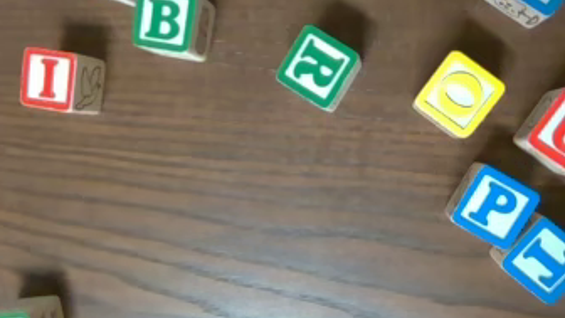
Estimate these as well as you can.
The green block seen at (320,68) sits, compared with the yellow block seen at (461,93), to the left in the photo.
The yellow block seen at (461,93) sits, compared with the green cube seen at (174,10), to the right in the photo.
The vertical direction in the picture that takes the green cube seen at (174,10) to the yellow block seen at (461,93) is down.
